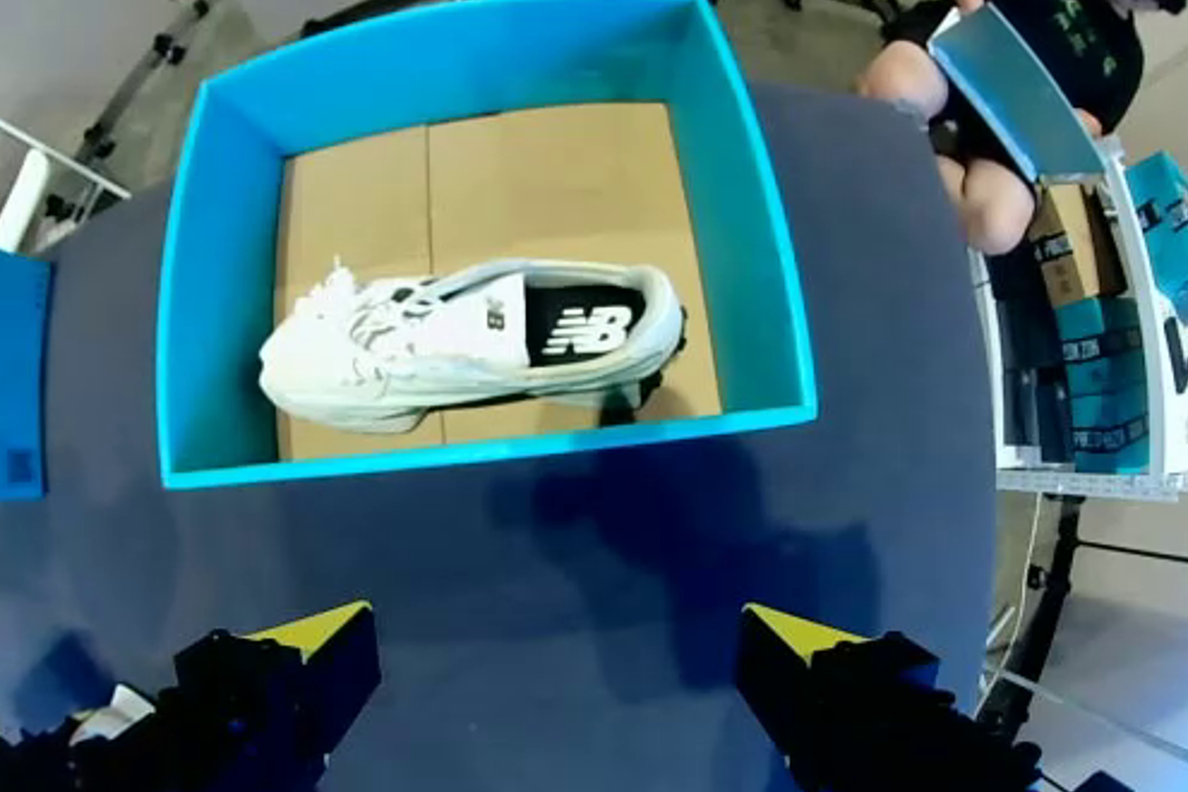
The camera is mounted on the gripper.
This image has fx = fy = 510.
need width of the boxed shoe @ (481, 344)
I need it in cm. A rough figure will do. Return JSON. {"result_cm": 8}
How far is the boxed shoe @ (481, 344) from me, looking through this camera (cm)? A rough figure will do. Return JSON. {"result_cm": 27}
